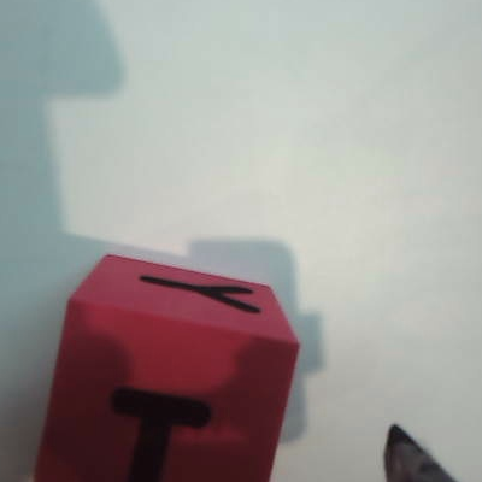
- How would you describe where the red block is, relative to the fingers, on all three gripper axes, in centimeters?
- Right: 0.1 cm, up: 0.5 cm, forward: 1.6 cm.
